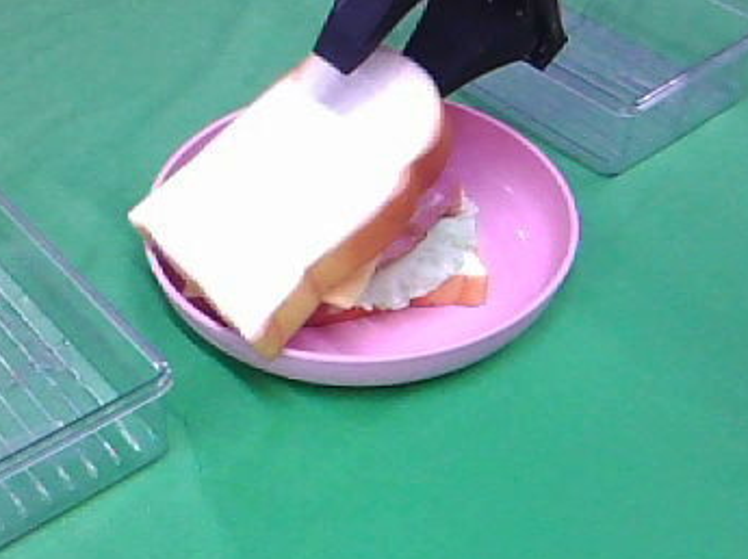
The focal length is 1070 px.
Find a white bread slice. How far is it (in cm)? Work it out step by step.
Location: (304, 189)
Edge pixels: (200, 285), (423, 73)
Apparent size = sqrt((423 - 200)^2 + (285 - 73)^2) = 308 px
Physical size: about 13.0 cm
Depth = focal length * physical size / apparent size = 1070 * 13.0 / 308 = 45.2 cm
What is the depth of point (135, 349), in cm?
44.5
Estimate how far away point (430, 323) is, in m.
0.51
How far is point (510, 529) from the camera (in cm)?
43.7
